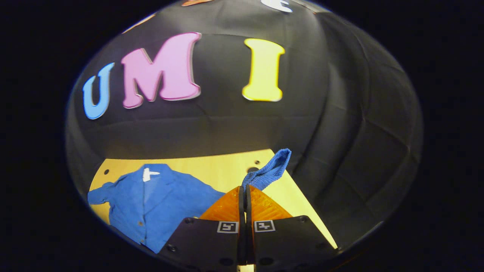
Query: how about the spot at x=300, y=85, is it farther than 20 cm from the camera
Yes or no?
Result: yes
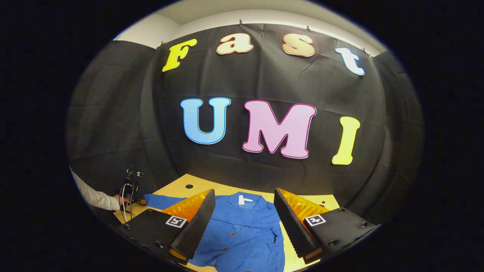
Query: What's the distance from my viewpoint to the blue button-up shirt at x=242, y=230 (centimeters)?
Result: 38.1 cm
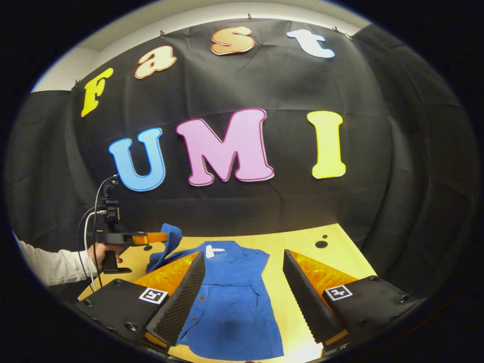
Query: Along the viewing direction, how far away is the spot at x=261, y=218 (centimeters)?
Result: 72.1 cm
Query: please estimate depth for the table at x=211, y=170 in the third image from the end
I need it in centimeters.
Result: 49.2 cm
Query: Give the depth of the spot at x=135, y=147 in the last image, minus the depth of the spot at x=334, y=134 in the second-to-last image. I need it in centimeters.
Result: 10.4 cm
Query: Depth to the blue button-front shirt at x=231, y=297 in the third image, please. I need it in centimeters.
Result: 37.9 cm
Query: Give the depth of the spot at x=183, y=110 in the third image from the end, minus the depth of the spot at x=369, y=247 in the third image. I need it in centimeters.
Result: -28.9 cm
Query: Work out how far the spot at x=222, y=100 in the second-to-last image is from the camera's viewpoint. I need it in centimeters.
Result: 63.4 cm
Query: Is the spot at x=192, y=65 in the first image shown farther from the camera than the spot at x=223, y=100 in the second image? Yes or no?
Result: no
